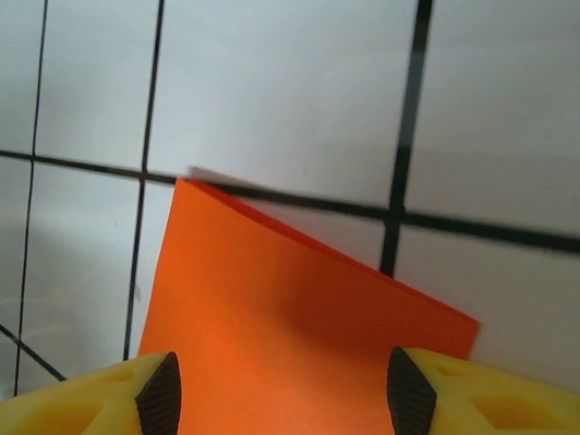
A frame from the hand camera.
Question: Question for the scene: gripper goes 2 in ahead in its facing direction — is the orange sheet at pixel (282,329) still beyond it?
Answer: No

